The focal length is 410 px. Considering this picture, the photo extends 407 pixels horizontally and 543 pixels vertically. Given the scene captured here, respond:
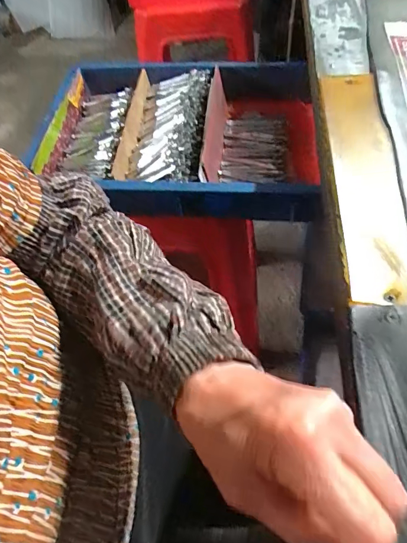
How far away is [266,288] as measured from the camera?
3.563 ft

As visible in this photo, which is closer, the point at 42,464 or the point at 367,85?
the point at 42,464

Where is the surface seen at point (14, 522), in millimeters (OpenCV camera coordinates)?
(-103, 137, 220)

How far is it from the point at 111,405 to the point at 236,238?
0.45 m

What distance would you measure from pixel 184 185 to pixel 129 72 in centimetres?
32.4

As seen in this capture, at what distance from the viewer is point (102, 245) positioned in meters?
0.29

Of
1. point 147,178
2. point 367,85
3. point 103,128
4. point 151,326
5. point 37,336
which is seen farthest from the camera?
point 103,128

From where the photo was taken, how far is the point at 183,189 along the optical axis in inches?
19.47

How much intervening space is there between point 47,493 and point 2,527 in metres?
0.04

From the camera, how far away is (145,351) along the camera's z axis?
0.22 metres

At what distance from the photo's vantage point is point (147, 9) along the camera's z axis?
35.84 inches

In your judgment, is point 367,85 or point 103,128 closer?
point 367,85

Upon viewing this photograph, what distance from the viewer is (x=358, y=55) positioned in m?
0.47

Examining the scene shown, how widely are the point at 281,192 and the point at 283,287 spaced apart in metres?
0.63

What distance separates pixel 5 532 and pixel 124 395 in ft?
0.52

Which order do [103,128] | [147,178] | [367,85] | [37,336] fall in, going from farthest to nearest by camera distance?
1. [103,128]
2. [147,178]
3. [367,85]
4. [37,336]

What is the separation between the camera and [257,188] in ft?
1.58

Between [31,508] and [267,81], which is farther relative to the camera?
[267,81]

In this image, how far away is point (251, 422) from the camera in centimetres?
17.3

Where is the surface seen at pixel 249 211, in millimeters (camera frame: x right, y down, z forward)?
(59, -78, 524)

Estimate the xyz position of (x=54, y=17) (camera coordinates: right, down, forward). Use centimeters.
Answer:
(-72.9, -124.0, 197.7)

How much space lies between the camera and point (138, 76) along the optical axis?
2.175ft

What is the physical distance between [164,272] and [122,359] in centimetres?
6.4
